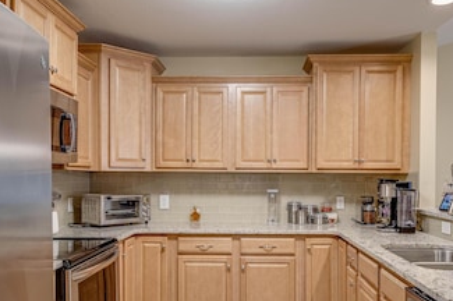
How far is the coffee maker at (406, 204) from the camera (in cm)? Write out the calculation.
Endpoints: (407, 181), (405, 232)
Physical size ≈ 38.7 cm
Apparent size = √((407 - 405)² + (232 - 181)²) = 51 px
Focal length ≈ 380 px
Distance = focal length · physical size / apparent size = 380 · 38.7 / 51 = 288.4 cm
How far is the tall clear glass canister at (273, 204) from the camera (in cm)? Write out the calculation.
Endpoints: (273, 189), (273, 224)
Physical size ≈ 33.9 cm
Apparent size = 224 - 189 = 35 px
Distance = focal length · physical size / apparent size = 380 · 33.9 / 35 = 368.1 cm
